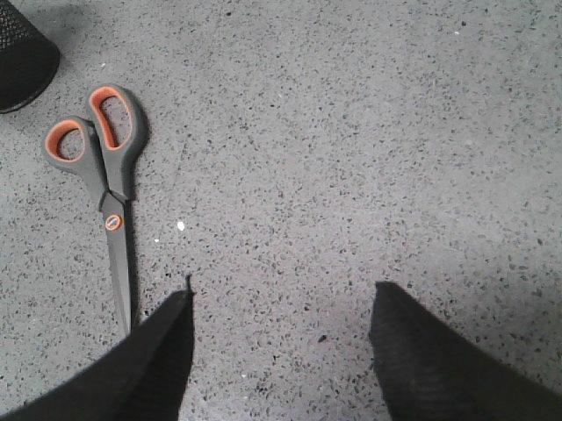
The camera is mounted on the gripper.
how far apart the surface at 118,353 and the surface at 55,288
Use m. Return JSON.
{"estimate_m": 0.229}
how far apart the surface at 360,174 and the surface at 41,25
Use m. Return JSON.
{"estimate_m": 0.342}
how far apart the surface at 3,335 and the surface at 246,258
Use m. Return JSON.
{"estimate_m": 0.166}
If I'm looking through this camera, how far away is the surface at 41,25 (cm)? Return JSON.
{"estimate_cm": 40.4}
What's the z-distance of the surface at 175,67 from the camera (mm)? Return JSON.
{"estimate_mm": 335}
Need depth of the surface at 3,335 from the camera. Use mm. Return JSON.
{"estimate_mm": 275}
